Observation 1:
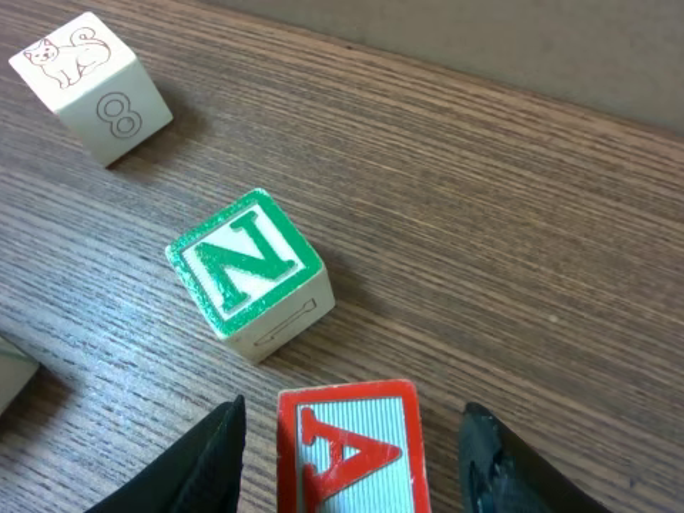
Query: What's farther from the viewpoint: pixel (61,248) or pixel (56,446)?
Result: Pixel (61,248)
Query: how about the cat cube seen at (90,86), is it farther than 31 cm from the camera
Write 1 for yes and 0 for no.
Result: 0
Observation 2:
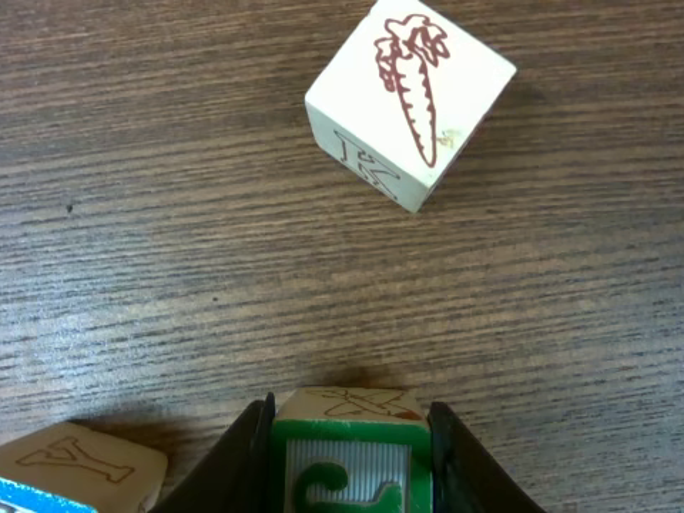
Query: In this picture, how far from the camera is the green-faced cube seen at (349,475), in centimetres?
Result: 7.9 cm
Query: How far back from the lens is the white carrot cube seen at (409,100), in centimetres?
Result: 9.1 cm
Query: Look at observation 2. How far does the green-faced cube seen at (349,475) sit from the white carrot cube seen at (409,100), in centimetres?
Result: 7.1 cm
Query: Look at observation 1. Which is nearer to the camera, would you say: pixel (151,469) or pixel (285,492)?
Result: Pixel (151,469)
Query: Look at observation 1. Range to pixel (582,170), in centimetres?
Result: 15.1 cm
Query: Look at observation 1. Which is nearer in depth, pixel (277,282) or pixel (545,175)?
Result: Pixel (277,282)
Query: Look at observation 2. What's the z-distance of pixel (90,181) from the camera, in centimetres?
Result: 12.3 cm
